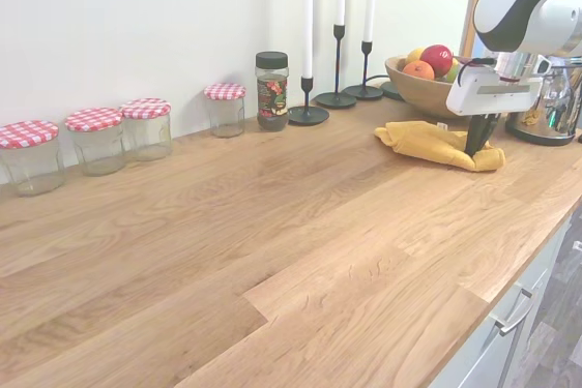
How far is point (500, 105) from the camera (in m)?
0.716
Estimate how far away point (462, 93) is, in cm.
66.0
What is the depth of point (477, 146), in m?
0.754
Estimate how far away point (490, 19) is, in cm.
53.9
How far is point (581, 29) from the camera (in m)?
0.540
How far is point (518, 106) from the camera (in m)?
0.743
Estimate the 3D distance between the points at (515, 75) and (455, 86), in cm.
9.7
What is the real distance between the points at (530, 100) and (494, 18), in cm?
28.5
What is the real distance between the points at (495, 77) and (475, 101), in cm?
5.2
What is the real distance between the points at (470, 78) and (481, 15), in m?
0.122
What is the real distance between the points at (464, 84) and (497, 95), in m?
0.084
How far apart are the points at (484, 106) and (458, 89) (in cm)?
6.5
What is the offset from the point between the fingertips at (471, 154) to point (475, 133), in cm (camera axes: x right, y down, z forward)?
-0.4, -3.9, -3.4
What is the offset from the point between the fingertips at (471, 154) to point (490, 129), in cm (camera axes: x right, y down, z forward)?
2.4, -4.7, -2.9
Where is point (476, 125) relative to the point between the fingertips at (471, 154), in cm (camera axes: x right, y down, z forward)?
-0.5, -5.4, -4.1
